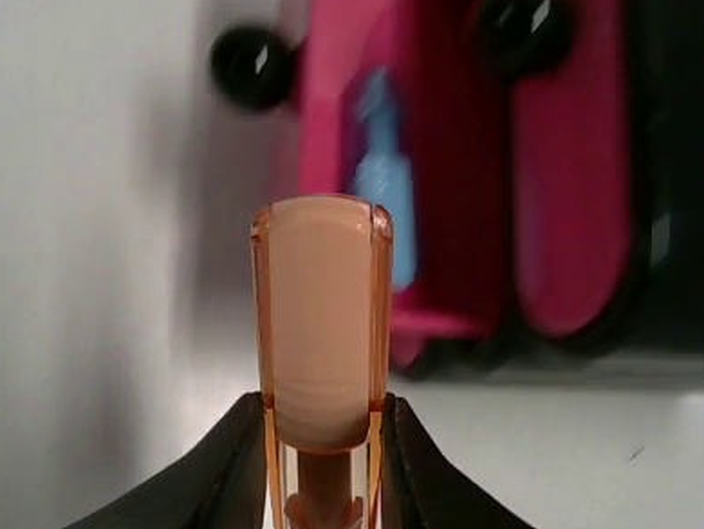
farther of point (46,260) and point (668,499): point (668,499)
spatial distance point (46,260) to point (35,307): 2.1 cm
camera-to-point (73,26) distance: 32.7 cm
